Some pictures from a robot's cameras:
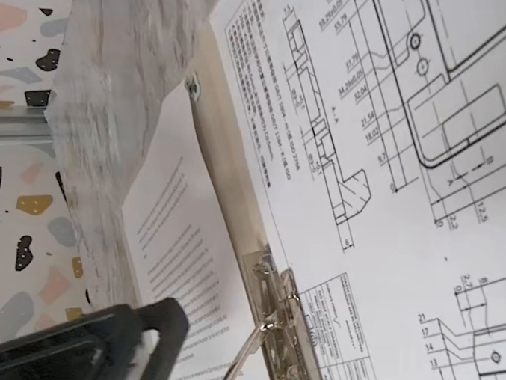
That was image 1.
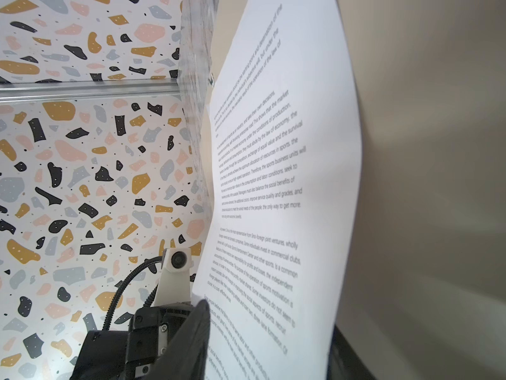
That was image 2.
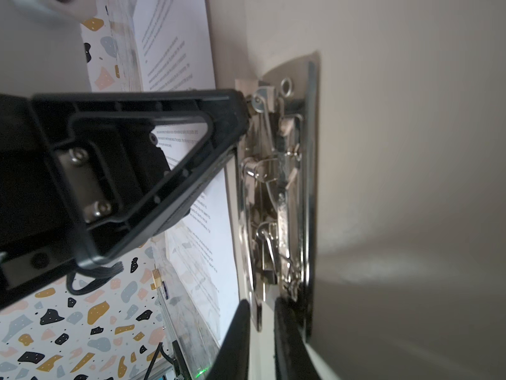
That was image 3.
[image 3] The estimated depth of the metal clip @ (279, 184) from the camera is 7.9 centimeters.
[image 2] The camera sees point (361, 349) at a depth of 10.3 centimeters.
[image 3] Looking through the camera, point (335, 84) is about 5.5 centimeters away.
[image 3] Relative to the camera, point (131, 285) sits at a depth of 64.0 centimeters.
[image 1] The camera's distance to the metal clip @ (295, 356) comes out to 22.9 centimeters.
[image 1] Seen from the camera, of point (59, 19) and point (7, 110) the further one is point (7, 110).
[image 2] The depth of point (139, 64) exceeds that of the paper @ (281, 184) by 40.6 centimeters.
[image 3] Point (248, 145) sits 8.5 centimeters from the camera.
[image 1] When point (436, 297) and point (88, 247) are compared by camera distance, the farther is point (88, 247).
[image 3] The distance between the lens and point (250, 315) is 9.4 centimeters.
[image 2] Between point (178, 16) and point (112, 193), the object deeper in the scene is point (112, 193).
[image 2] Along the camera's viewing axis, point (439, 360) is 6.9 centimeters out.
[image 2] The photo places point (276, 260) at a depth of 13.0 centimeters.
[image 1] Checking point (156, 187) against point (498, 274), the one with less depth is point (498, 274).
